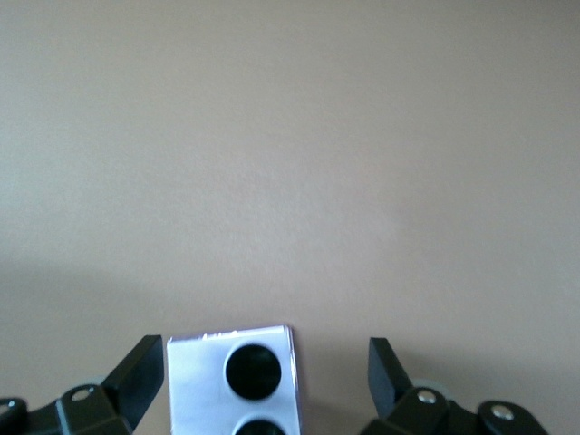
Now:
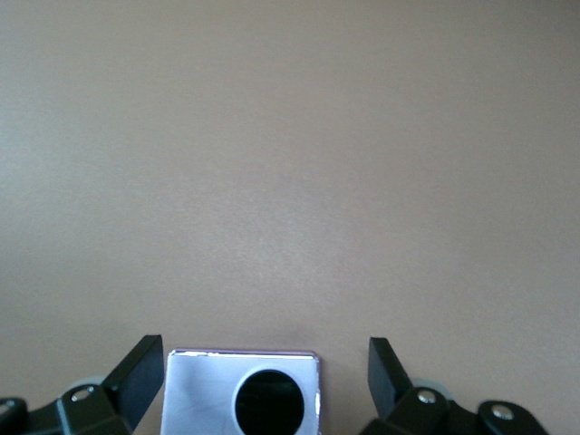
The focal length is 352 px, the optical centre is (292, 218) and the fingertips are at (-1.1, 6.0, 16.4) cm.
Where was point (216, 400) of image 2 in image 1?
[211, 374]
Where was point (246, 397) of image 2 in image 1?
[233, 369]
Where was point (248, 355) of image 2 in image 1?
[232, 333]
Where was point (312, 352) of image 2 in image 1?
[285, 325]
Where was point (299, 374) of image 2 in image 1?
[274, 345]
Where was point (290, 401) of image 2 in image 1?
[269, 367]
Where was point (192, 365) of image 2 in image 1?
[187, 349]
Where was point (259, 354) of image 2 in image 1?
[241, 332]
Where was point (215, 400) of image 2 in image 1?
[210, 374]
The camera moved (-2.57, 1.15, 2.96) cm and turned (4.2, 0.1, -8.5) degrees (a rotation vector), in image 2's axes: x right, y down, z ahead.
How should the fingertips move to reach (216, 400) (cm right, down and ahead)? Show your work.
In image 1: (211, 374)
Lens distortion: small
Corrected for the turn = (211, 374) rotated by (-4.2, -0.1, 8.5) degrees = (183, 391)
Parallax in x = 183 - 216 = -33 px
Pixels from centre = 183 - 292 = -109 px
Depth = (focal length * move right - pixels from centre * move ahead) / parallax = (352 * (-2.57) - (-109) * 2.96) / (-33) = (-904.64 - (-322.64)) / (-33) = -582 / (-33) = 17.6 cm
Right of the camera = (x - centre x) * depth / focal length = (216 - 292) * 17.6 / 352 = -3.8 cm
Down from the camera = (y - centre y) * depth / focal length = (400 - 218) * 17.6 / 352 = 9.1 cm
Offset = (right, down, depth) - fingertips = (-3.8, 9.1, 17.6) - (-1.1, 6.0, 16.4) = (-2.7, 3.1, 1.2) cm
Between the fingers? no
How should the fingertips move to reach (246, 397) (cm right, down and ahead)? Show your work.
In image 1: (233, 369)
Lens distortion: small
Corrected for the turn = (233, 369) rotated by (-4.2, -0.1, 8.5) degrees = (206, 390)
Parallax in x = 206 - 246 = -40 px
Pixels from centre = 206 - 292 = -86 px
Depth = (focal length * move right - pixels from centre * move ahead) / parallax = (352 * (-2.57) - (-86) * 2.96) / (-40) = (-904.64 - (-254.56)) / (-40) = -650.08 / (-40) = 16.3 cm
Right of the camera = (x - centre x) * depth / focal length = (246 - 292) * 16.3 / 352 = -2.1 cm
Down from the camera = (y - centre y) * depth / focal length = (397 - 218) * 16.3 / 352 = 8.3 cm
Offset = (right, down, depth) - fingertips = (-2.1, 8.3, 16.3) - (-1.1, 6.0, 16.4) = (-1.0, 2.3, -0.1) cm
Between the fingers? no
